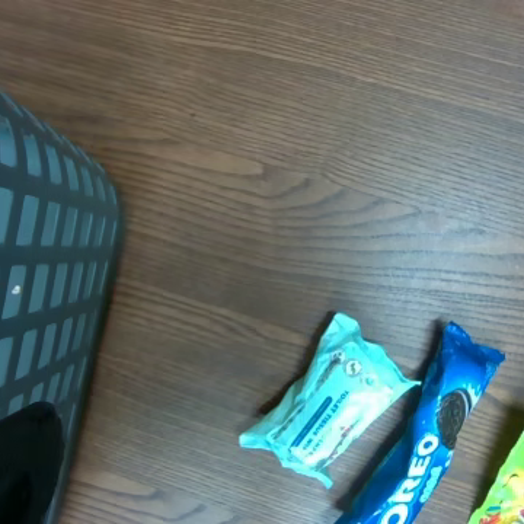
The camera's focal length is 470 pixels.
pointing at the blue Oreo pack at <395, 495>: required horizontal and vertical move
(Unit: inches)
2.6 inches to the right / 9.0 inches down
How far forward must the end effector still travel before its fingertips draw level with the blue Oreo pack at <395, 495>, in inches?
6.4 inches
